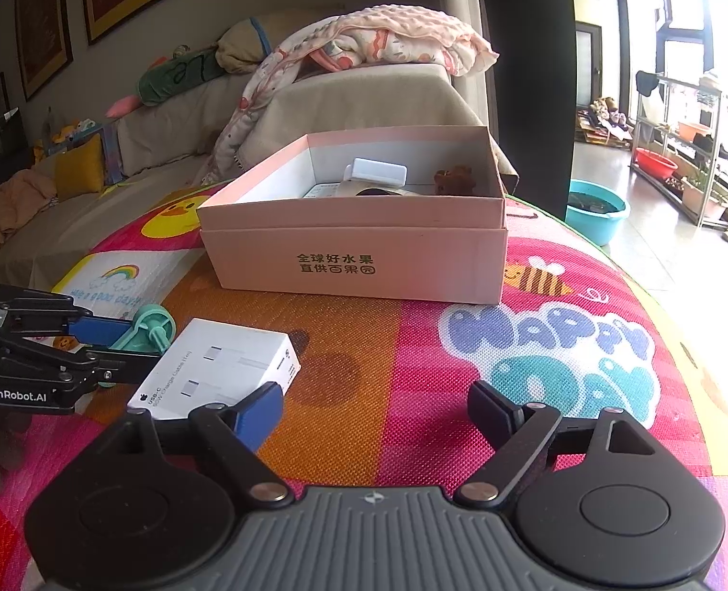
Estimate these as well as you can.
What's the camera depth reading for point <151, 161>? Answer in a sentence.
=> It's 1207 mm away.
Check whether the distance from the camera to point <190, 125> is below 570 mm.
=> No.
checking depth order, point <405, 506> or point <617, 241> nearer the camera? Tell me briefly.
=> Point <405, 506>.
Of point <562, 35> and point <362, 202>, is the latter farther from the camera?
=> No.
